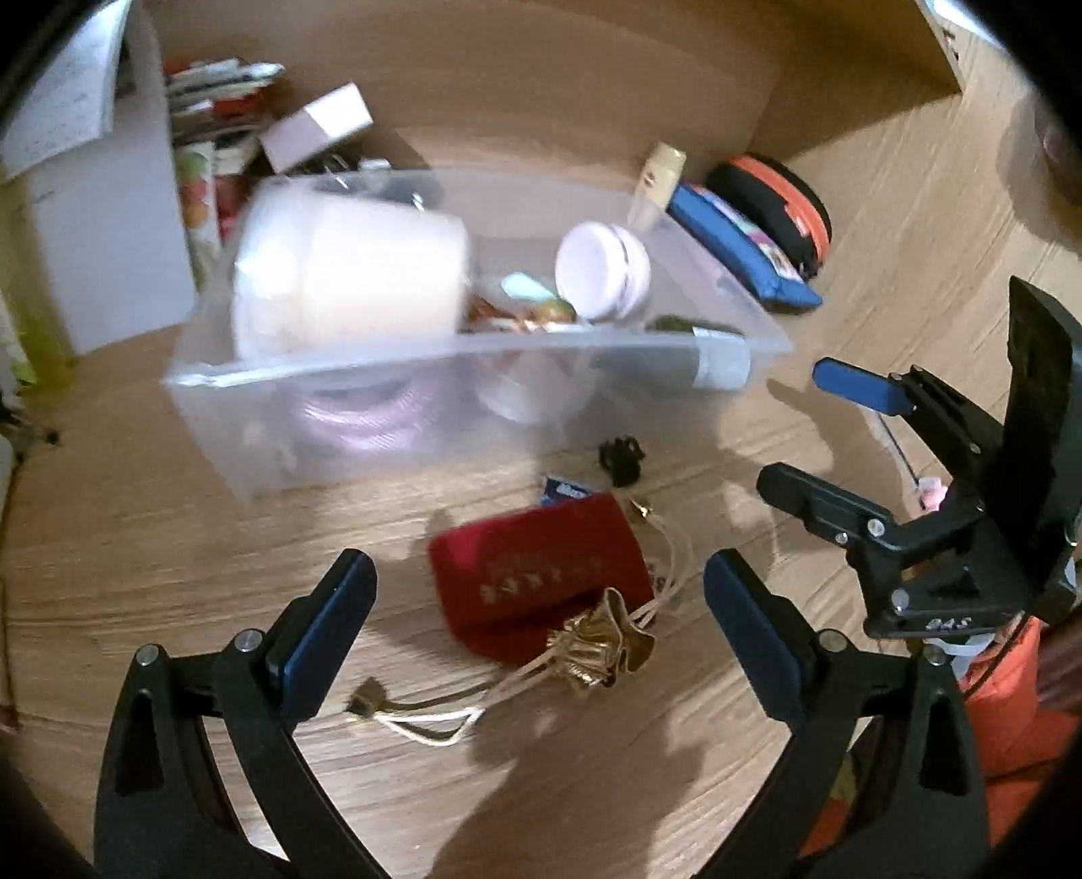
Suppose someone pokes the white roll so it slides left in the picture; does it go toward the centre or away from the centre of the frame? away from the centre
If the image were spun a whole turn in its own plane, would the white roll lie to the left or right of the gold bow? left
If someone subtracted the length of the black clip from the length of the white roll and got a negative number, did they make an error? yes
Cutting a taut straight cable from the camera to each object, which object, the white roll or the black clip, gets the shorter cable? the white roll
